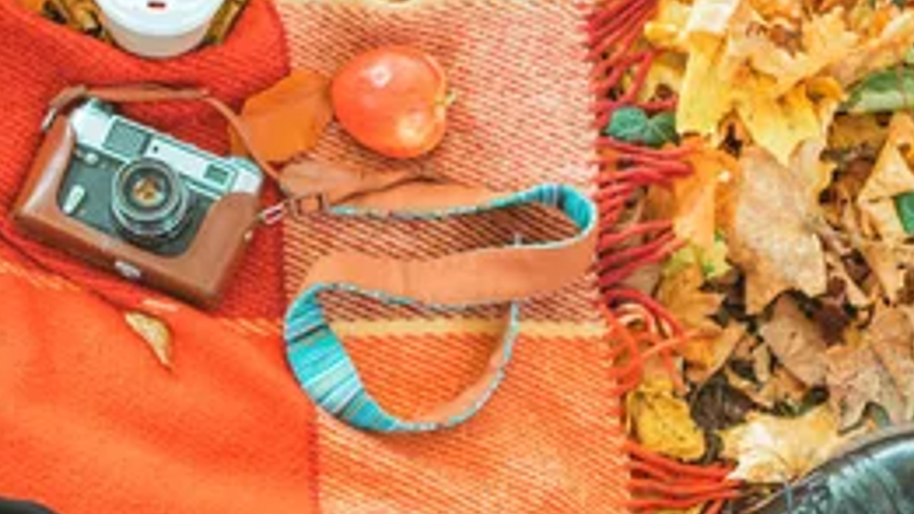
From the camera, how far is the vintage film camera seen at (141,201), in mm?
1252 millimetres

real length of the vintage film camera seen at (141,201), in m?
0.129 metres

